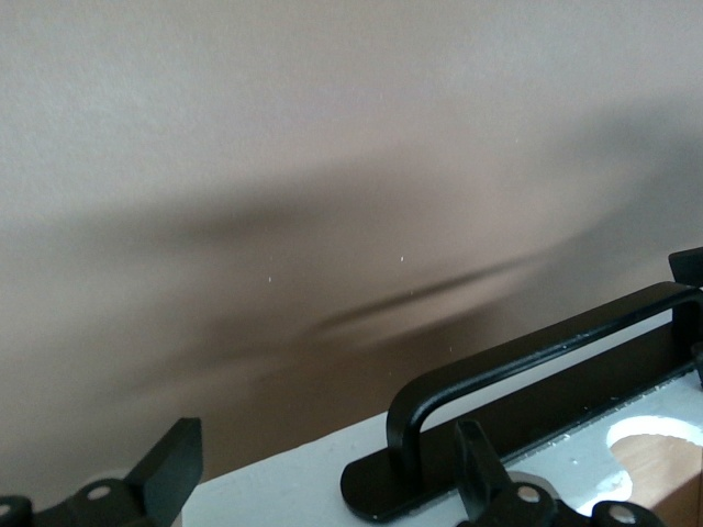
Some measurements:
> Does the camera see the spot at pixel (311, 43) at a greater distance than the spot at pixel (466, 129)? Return a boolean.
False
> How far away from the viewer does the spot at pixel (308, 22) sit in cm? Roughly is fine.
~25 cm.
> Checking: how far is the spot at pixel (324, 58) from my camera right now in cm? Roughly is fine.
~26 cm.
> dist the spot at pixel (308, 22) to the spot at pixel (324, 58) in cm? Roughly is fine.
~2 cm.
> The spot at pixel (68, 472) or the spot at pixel (483, 125), farther from camera?
The spot at pixel (483, 125).
> How far away from the viewer does the spot at pixel (353, 181) sit in cm? Roughly is fine.
~28 cm.
> How far is the spot at pixel (483, 125) to the spot at pixel (68, 472) in cm? Roughly is fine.
~35 cm.
> Between the spot at pixel (353, 181) and the spot at pixel (466, 129), how far is it in cm? Roughly is fine.
~10 cm.
